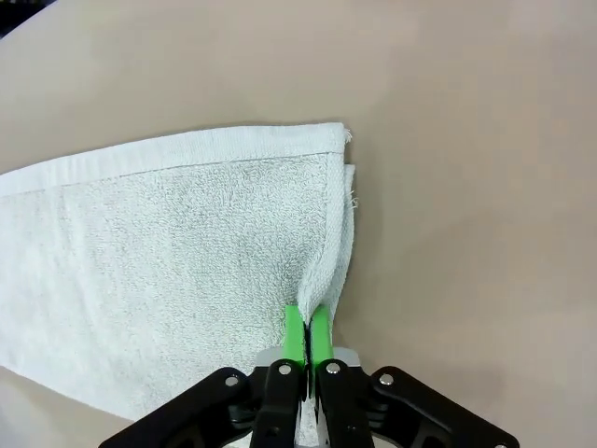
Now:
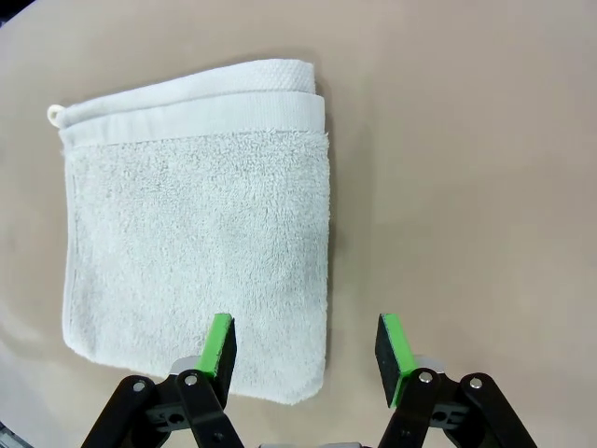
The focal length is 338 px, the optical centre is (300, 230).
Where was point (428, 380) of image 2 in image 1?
on the gripper
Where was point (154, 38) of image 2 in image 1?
[39, 124]
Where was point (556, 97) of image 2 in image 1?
[411, 171]
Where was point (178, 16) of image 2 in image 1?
[53, 103]
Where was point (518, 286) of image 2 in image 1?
hidden
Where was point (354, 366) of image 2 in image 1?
hidden
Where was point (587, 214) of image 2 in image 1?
[456, 310]
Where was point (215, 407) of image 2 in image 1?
on the gripper
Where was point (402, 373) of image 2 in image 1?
on the gripper
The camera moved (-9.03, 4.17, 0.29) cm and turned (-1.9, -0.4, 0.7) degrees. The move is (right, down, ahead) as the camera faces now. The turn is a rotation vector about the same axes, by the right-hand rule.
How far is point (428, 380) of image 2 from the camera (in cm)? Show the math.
Same point in image 1: it moves with the camera, so can't triangulate
Depth ≈ 9.0 cm
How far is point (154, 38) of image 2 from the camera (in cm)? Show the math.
Same point in image 1: (39, 124)
Lens distortion: too large to triangulate
Depth ≈ 17.3 cm
